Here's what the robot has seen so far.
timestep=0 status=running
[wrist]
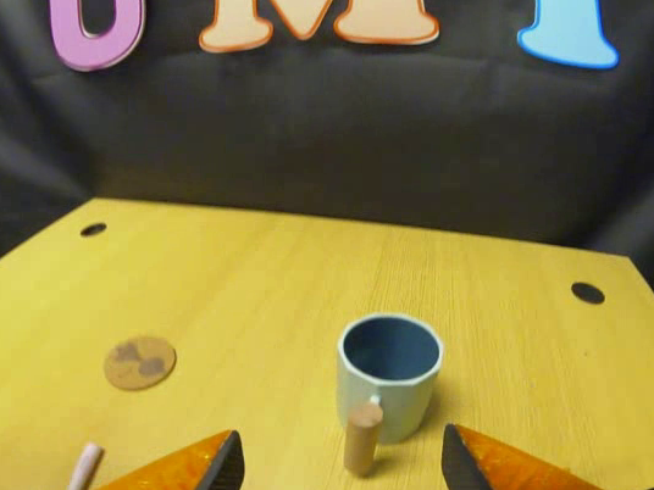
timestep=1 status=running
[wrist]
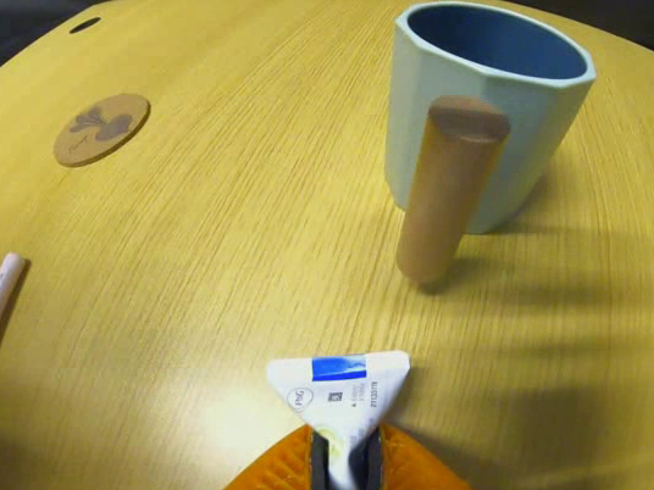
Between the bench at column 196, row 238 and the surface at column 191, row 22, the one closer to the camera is the bench at column 196, row 238.
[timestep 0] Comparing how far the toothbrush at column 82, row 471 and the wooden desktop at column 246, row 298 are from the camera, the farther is the wooden desktop.
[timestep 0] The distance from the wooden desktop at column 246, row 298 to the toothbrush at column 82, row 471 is 272 millimeters.
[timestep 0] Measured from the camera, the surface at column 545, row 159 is 566 millimeters away.
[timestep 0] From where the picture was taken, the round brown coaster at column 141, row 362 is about 320 millimeters away.
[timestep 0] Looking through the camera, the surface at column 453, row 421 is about 278 millimeters away.
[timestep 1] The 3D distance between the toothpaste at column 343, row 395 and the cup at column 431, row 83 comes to 116 millimeters.
